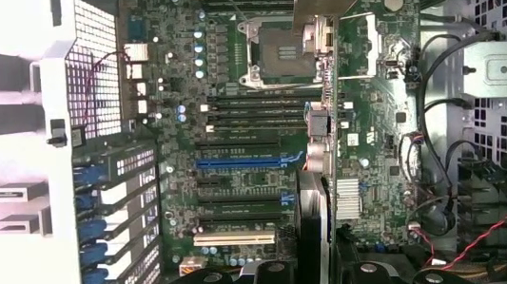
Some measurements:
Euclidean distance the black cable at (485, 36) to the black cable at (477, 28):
0.067 meters
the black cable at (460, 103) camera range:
0.415 meters
